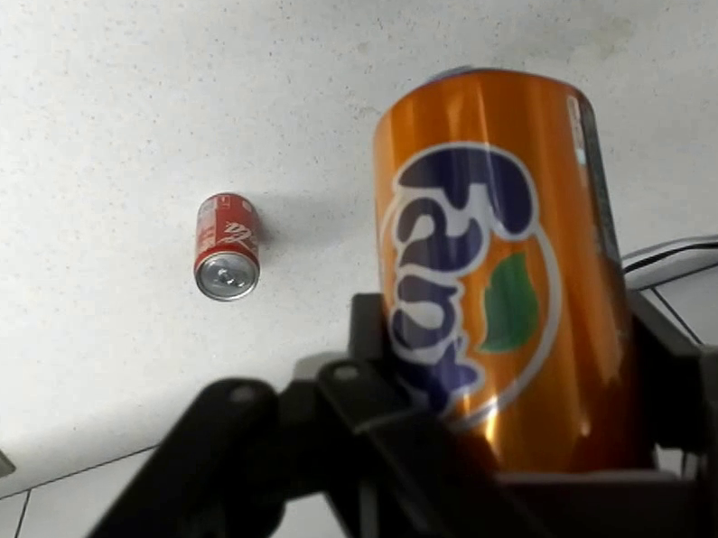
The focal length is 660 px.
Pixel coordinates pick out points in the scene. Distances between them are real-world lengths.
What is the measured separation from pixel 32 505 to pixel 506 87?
85.5 cm

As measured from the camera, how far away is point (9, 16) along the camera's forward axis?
52.2 cm

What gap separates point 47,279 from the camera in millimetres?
665

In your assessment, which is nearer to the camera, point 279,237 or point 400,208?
point 400,208

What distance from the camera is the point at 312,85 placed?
593 mm

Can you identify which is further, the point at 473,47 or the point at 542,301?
the point at 473,47

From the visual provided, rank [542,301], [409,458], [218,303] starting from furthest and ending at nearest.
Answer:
1. [218,303]
2. [542,301]
3. [409,458]

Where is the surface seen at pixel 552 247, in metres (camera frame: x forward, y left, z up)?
(0.134, -0.040, 0.004)

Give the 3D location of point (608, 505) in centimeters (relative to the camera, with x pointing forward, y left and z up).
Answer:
(9.2, -3.5, -3.3)

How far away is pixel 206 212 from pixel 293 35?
0.181m

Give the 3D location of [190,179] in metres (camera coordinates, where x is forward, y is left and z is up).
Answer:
(0.627, 0.160, 0.085)

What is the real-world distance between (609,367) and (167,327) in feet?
2.129

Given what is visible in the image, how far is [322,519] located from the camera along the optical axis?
2.252 ft

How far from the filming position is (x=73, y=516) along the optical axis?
2.563 ft

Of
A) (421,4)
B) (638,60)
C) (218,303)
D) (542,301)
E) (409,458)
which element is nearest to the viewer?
(409,458)

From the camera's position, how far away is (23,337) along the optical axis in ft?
2.300

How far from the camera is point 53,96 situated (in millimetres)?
563

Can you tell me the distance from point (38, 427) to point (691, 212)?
79.7cm

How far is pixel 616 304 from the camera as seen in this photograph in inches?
5.41

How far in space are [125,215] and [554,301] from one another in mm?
575

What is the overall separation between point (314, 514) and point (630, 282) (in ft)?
1.511

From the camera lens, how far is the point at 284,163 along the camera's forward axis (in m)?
0.634
